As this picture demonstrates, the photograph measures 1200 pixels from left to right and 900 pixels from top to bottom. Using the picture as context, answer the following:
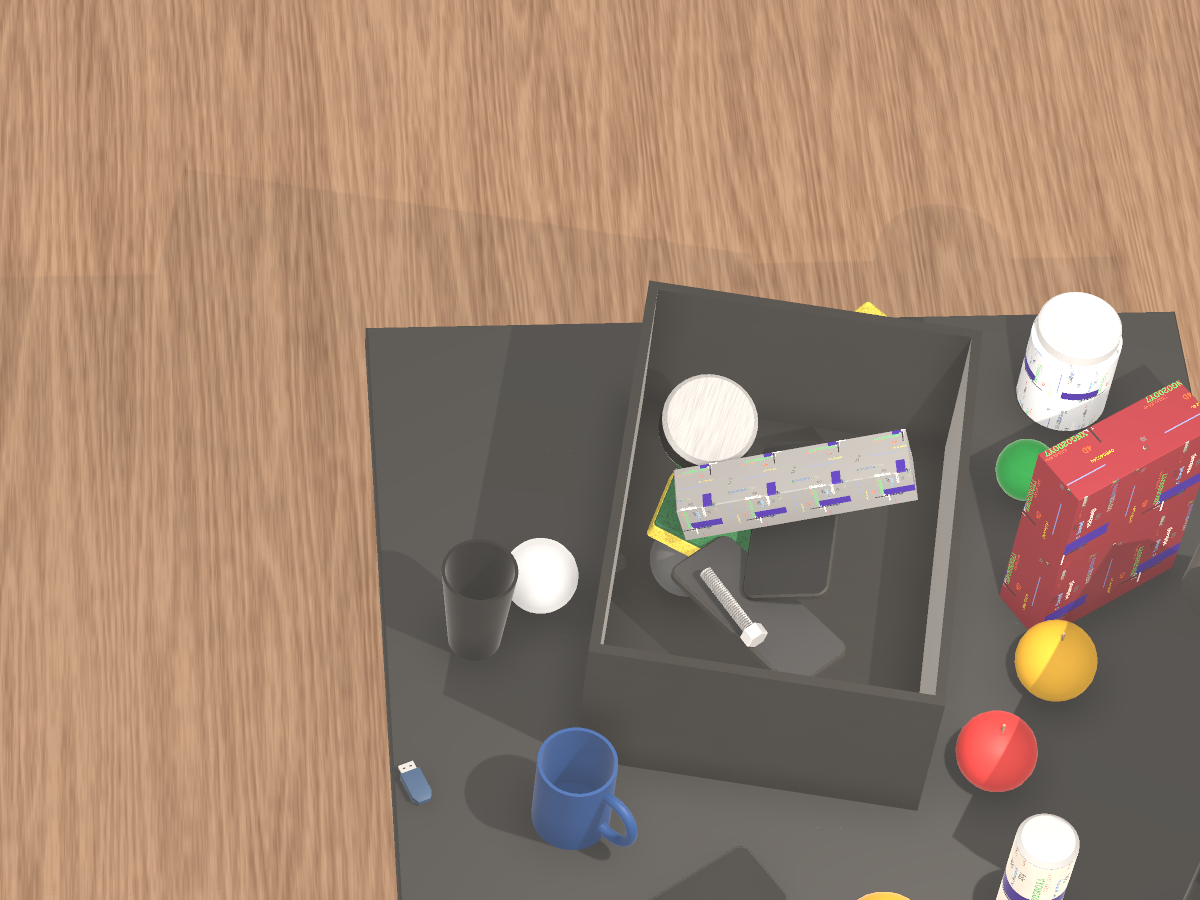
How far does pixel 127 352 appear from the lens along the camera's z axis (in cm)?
446.6

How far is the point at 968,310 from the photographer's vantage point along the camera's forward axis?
458.8 cm

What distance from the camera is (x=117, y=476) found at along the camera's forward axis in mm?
4367

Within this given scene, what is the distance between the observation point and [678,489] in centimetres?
347.4

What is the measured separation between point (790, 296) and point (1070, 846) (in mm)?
1382

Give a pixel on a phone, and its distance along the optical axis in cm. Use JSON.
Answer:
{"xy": [781, 619], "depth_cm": 346.1}

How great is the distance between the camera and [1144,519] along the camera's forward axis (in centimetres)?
352.1

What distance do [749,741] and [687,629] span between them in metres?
0.175

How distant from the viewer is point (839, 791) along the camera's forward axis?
11.360ft

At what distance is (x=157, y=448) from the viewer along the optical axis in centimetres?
439.2

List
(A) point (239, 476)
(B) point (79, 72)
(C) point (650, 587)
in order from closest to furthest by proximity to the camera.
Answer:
(C) point (650, 587), (A) point (239, 476), (B) point (79, 72)

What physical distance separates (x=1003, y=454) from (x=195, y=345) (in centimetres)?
117.2

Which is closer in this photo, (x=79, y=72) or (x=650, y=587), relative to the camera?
(x=650, y=587)

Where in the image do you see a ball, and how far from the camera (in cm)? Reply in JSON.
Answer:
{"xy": [1018, 466], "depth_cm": 363.3}

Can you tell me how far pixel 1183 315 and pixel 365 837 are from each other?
116.9 centimetres

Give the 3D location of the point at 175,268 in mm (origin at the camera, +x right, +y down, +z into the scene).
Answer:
(-480, -205, 4541)

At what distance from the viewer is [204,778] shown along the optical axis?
163.45 inches

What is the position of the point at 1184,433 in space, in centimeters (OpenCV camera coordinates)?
(50.3, -1.4, 345.6)

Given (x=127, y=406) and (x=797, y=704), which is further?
(x=127, y=406)
